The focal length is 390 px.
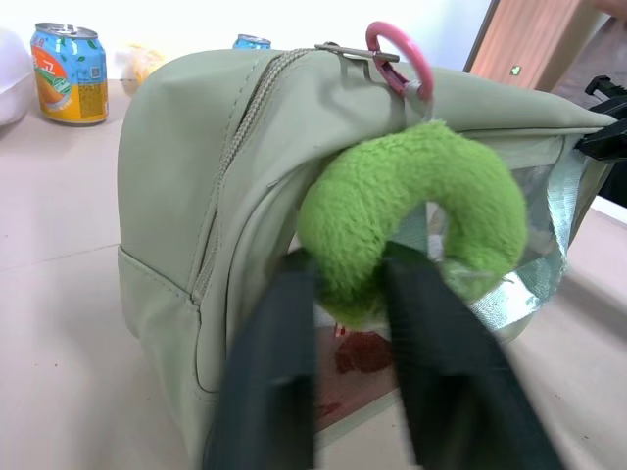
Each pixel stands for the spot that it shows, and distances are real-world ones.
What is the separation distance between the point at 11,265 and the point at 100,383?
0.104 metres

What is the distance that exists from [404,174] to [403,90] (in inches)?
1.20

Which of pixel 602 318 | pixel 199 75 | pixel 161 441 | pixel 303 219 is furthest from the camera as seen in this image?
pixel 602 318

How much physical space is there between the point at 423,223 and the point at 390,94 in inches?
1.48

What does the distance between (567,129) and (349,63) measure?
0.135 metres

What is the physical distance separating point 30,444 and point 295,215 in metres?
0.146

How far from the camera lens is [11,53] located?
34.9 centimetres

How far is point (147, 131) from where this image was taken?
0.451 ft

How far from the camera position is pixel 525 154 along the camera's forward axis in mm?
178

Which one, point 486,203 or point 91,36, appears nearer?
point 486,203

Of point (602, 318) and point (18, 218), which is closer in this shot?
point (18, 218)

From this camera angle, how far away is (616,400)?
0.814ft

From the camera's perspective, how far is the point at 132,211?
0.151 metres

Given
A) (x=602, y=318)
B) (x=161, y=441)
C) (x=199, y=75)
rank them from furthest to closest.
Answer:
(x=602, y=318) > (x=161, y=441) > (x=199, y=75)

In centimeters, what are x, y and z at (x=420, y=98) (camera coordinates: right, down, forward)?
(3.0, -3.8, 10.7)

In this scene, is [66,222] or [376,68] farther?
[66,222]

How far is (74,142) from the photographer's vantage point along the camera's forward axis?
0.370 meters

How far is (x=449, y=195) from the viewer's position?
0.324 ft

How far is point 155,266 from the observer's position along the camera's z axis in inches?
5.82

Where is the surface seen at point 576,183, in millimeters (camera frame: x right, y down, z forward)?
(147, -28, 213)

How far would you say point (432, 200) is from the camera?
0.101m

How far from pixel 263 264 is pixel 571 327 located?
0.311m

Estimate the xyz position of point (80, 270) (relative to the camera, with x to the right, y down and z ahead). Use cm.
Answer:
(-14.3, 2.2, 23.4)
